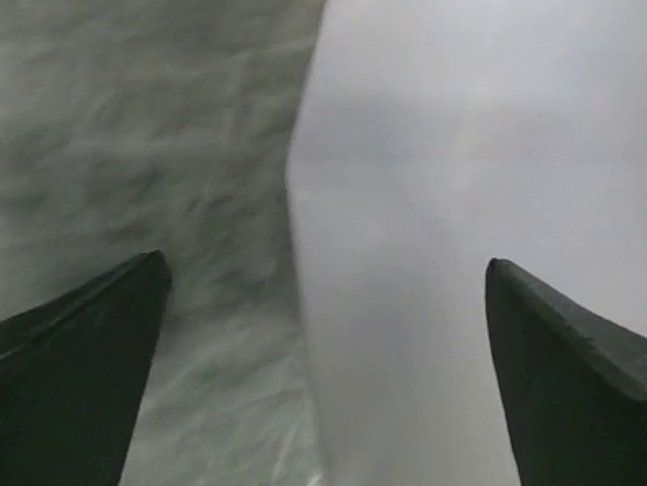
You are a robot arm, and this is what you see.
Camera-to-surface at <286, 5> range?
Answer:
13.9cm
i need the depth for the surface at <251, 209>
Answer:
15.9cm
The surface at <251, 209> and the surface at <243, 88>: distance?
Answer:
3.1cm
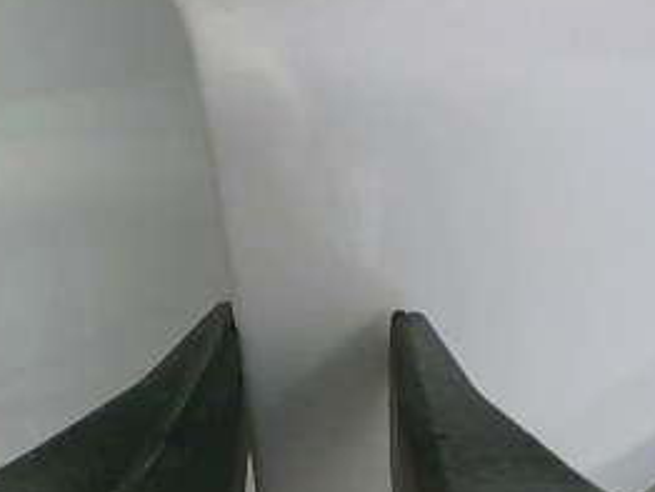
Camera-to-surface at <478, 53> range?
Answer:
16.0cm
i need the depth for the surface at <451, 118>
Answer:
15.4cm
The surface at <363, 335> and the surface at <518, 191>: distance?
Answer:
4.1cm
